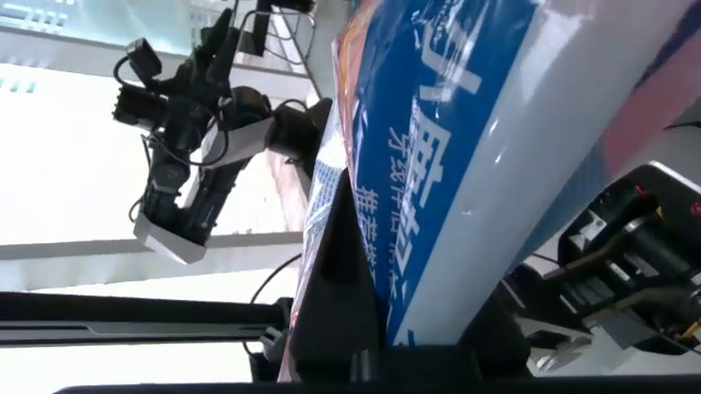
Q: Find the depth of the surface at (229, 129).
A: Roughly 0.54 meters.
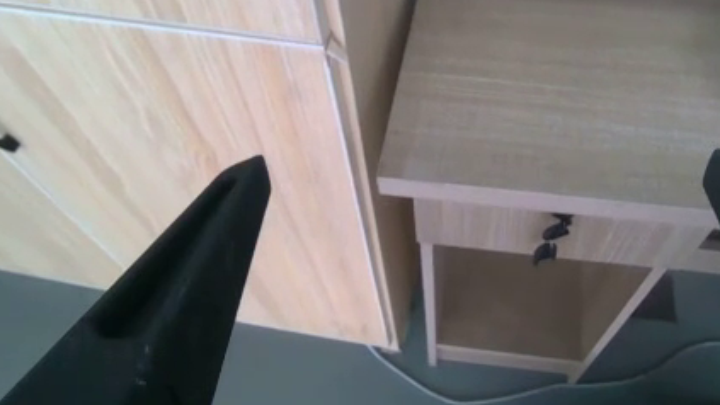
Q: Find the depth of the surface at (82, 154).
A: Roughly 0.69 meters.
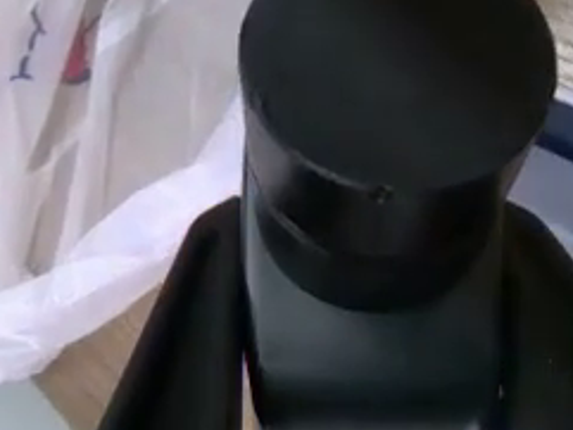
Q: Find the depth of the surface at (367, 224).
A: Roughly 0.08 meters.
